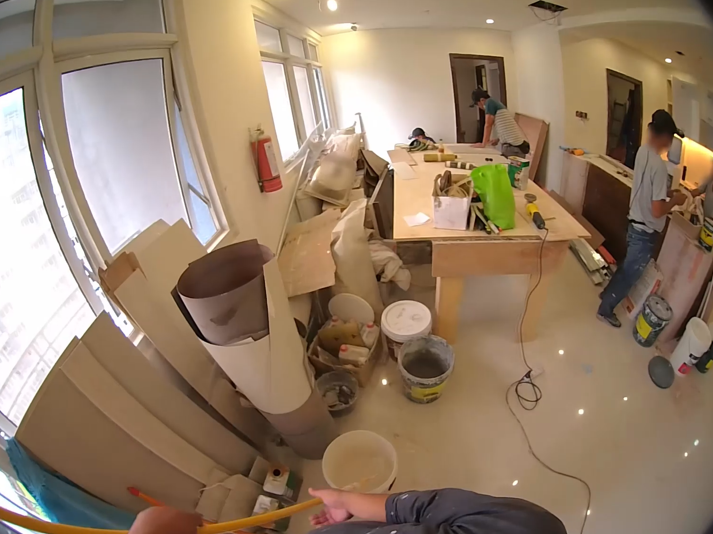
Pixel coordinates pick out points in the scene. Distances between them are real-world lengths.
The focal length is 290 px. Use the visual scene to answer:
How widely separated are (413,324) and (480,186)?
2.807 feet

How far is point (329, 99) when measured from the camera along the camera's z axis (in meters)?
4.028

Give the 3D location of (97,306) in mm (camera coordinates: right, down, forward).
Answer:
(-1021, 155, 793)

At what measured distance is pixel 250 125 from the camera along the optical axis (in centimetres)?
164.0

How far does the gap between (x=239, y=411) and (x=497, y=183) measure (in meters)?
1.728

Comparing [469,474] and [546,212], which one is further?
[546,212]

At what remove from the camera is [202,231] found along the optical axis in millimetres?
1531

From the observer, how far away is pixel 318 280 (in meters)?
1.661

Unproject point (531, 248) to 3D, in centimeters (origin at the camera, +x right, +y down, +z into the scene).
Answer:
(91.8, -9.8, 132.4)

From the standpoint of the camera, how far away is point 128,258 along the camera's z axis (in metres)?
0.833

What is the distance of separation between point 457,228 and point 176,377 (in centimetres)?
152.7

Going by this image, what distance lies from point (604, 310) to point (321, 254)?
217.5cm

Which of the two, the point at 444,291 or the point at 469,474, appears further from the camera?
the point at 444,291

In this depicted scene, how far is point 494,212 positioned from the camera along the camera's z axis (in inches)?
54.76

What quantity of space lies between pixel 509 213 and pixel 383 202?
1433 mm

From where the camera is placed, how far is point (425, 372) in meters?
1.532

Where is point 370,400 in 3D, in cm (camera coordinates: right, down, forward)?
(8.6, 77.7, 157.0)

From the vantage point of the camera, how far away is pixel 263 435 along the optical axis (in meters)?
1.481

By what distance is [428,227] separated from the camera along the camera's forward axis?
5.002ft

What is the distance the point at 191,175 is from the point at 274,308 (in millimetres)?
1085
